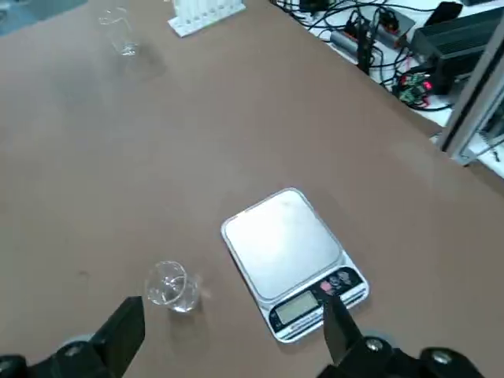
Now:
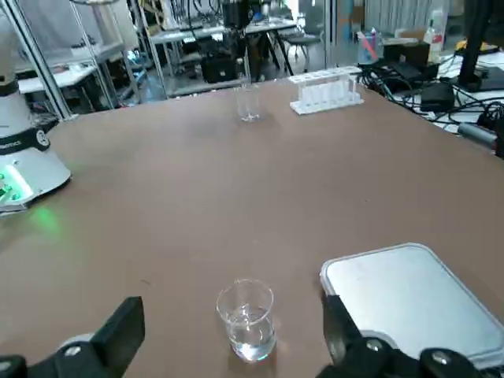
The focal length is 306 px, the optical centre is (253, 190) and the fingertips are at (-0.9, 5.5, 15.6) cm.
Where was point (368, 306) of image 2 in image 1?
[258, 254]
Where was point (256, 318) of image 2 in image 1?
[179, 287]
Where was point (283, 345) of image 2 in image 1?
[205, 293]
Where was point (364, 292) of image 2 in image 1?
[253, 243]
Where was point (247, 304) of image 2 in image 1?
[167, 277]
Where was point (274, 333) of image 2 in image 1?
[197, 286]
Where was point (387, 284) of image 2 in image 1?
[270, 232]
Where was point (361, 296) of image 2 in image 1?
[252, 246]
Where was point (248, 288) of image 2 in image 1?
[165, 268]
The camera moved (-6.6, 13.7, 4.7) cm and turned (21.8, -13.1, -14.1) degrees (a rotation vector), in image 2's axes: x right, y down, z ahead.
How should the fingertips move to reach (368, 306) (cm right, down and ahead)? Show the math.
In image 1: (258, 254)
Lens distortion: small
With the camera's turn undone = (258, 254) rotated by (-21.8, 13.1, 14.1) degrees = (301, 405)
Disparity in y = 405 - 306 = 99 px
Pixels from centre = 405 - 190 = 215 px
Depth = (focal length * move down - pixels from centre * move ahead) / disparity = (306 * 13.7 - 215 * 4.7) / 99 = (4192.2 - 1010.5) / 99 = 3181.7 / 99 = 32.1 cm
Right of the camera ~ 12.3 cm
Down from the camera ~ 12.3 cm
Offset = (right, down, depth) - fingertips = (12.3, 12.3, 32.1) - (-0.9, 5.5, 15.6) = (13.2, 6.8, 16.5) cm
Between the fingers? no
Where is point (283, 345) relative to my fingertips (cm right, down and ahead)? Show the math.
In image 1: (205, 293)
Lens distortion: small
With the camera's turn undone = (205, 293) rotated by (-21.8, 13.1, 14.1) degrees = (228, 434)
Disparity in y = 434 - 345 = 89 px
Pixels from centre = 434 - 190 = 244 px
Depth = (focal length * move down - pixels from centre * move ahead) / disparity = (306 * 13.7 - 244 * 4.7) / 89 = (4192.2 - 1146.8) / 89 = 3045.4 / 89 = 34.2 cm
Right of the camera ~ 3.4 cm
Down from the camera ~ 17.5 cm
Offset = (right, down, depth) - fingertips = (3.4, 17.5, 34.2) - (-0.9, 5.5, 15.6) = (4.3, 12.0, 18.6) cm
Between the fingers? no
